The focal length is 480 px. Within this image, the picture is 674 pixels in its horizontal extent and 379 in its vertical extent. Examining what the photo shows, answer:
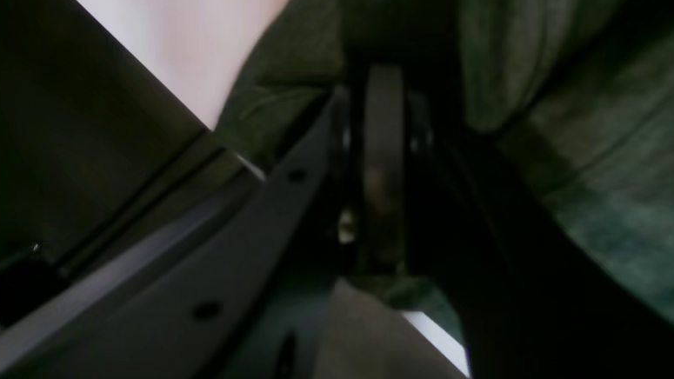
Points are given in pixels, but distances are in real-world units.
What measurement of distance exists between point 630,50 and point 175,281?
0.328 ft

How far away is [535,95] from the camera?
0.356 feet

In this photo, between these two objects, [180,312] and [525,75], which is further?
[525,75]

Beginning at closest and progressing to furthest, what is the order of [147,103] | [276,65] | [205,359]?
[205,359] → [276,65] → [147,103]

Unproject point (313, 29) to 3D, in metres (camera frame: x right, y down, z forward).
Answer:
(-0.006, -0.043, 0.125)

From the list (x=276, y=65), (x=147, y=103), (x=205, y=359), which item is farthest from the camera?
(x=147, y=103)

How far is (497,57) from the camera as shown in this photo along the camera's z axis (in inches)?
4.15

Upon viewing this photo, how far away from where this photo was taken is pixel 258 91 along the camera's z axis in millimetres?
142

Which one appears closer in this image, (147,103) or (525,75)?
(525,75)

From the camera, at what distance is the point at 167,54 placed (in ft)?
0.575

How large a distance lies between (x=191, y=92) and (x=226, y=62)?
0.021 m

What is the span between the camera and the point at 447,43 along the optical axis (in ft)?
0.367

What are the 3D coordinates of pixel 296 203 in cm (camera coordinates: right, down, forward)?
(-0.6, 0.2, 7.8)

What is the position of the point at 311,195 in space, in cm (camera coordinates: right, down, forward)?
(-0.4, 0.1, 7.9)

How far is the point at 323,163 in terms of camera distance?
3.39 inches

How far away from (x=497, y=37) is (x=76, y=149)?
1456mm

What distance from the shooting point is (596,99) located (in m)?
0.103

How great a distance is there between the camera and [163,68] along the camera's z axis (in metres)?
0.179

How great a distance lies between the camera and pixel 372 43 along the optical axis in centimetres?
12.0

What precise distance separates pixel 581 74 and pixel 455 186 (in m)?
0.049

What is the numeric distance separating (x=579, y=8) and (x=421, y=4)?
36mm

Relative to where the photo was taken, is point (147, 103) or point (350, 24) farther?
point (147, 103)
